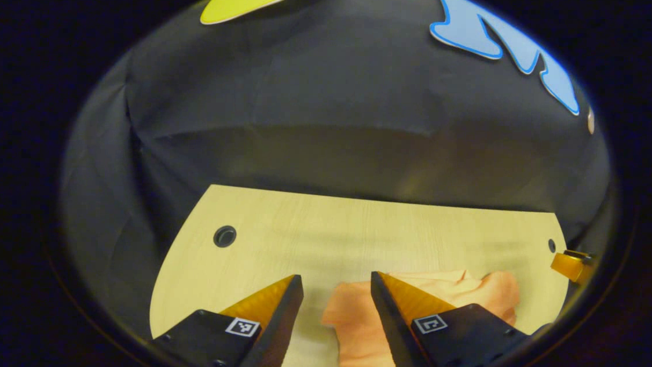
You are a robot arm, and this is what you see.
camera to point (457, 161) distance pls 0.237 m.
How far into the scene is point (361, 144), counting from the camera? 0.249 m.
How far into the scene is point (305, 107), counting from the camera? 0.218 m.
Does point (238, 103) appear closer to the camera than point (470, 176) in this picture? Yes.
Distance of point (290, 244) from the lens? 0.283 m.
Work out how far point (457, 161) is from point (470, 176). 0.053 m.
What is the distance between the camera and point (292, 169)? 0.294 m.
